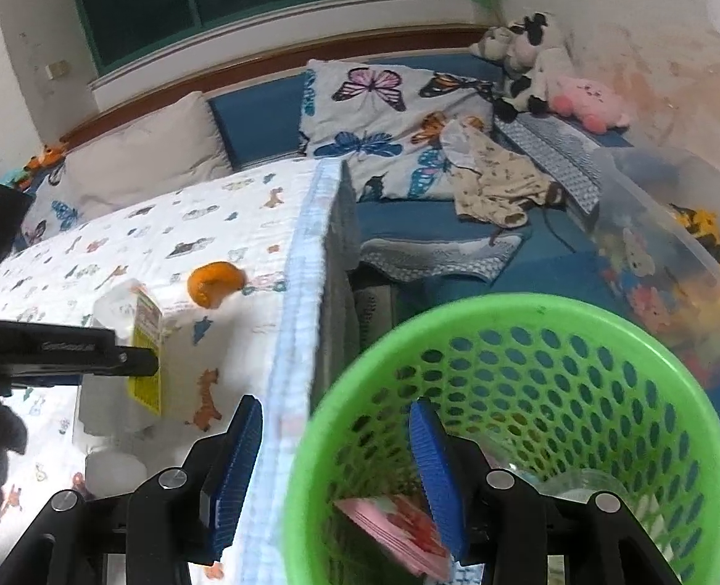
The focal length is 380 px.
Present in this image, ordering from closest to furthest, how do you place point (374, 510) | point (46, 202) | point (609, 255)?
point (374, 510) → point (609, 255) → point (46, 202)

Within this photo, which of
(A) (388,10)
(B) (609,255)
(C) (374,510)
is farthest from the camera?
(A) (388,10)

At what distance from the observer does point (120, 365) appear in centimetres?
18.5

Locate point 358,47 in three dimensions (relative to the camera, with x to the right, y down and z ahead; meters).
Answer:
(0.010, -0.958, 1.268)

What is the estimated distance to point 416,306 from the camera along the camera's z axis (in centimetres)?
69.6

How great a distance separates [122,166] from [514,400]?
4.191 feet

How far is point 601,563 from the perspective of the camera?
47 mm

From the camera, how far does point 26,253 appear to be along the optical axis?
553mm

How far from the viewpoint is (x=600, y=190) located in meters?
0.61

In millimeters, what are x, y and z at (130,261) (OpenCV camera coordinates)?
(-279, -40, 404)

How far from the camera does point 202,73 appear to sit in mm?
1325

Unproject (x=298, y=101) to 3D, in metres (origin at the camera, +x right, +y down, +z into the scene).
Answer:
(-0.188, -0.618, 1.108)

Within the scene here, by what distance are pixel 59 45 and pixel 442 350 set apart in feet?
7.51

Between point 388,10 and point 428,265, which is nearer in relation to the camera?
point 428,265

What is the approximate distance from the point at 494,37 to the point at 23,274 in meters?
1.41

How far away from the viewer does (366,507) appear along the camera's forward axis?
0.19m

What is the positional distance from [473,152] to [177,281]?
2.823ft

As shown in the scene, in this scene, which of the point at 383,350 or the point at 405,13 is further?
the point at 405,13

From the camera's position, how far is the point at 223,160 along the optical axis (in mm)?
1130

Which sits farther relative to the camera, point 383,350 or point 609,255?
point 609,255

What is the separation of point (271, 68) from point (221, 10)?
73.6cm

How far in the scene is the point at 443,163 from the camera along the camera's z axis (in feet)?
3.20

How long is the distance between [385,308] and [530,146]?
0.67 metres
